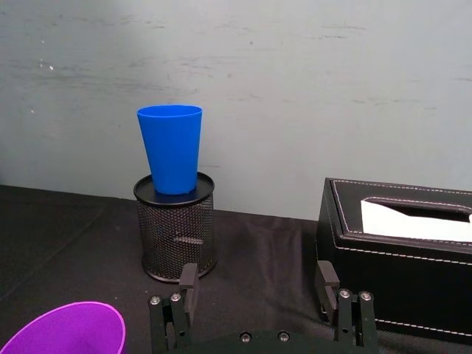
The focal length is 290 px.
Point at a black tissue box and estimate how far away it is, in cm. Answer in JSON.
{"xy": [418, 279], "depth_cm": 23.4}
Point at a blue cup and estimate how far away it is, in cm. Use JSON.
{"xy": [169, 127], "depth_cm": 26.0}
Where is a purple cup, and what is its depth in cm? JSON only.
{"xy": [89, 327], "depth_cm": 18.5}
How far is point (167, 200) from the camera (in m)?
0.28
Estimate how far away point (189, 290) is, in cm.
14.5
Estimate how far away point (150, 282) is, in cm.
31.3
